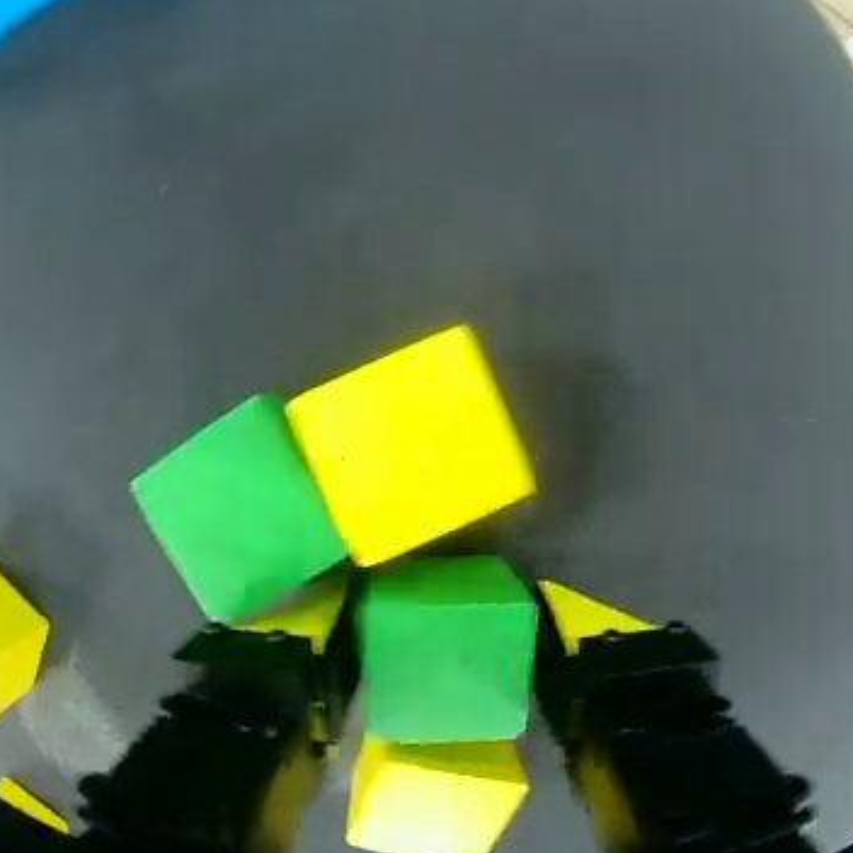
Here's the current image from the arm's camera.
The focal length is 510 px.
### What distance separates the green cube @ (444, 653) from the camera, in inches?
Estimated at 3.2 inches.

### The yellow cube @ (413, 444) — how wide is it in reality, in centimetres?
3.2 centimetres wide.

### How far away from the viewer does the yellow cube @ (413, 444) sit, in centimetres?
Around 7.8 centimetres.

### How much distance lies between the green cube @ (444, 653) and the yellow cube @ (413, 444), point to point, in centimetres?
They're about 3.8 centimetres apart.

